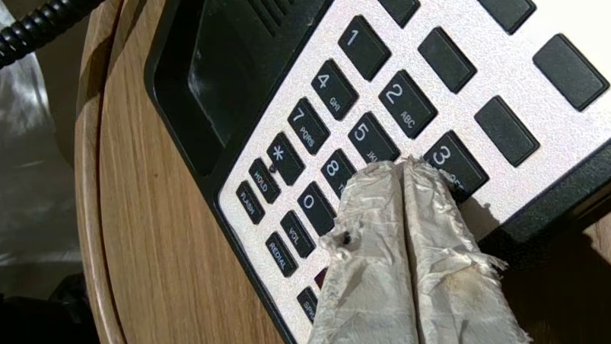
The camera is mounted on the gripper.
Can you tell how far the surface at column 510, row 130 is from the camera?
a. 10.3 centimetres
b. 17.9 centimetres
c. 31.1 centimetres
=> a. 10.3 centimetres
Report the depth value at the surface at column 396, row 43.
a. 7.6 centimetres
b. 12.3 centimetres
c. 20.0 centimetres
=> b. 12.3 centimetres
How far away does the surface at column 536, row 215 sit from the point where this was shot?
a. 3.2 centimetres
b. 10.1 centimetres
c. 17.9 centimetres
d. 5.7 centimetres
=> b. 10.1 centimetres
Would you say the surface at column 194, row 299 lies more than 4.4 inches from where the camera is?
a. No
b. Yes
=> b. Yes
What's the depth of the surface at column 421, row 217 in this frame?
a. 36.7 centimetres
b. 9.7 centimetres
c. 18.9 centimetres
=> b. 9.7 centimetres
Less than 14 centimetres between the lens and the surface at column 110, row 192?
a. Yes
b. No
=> b. No
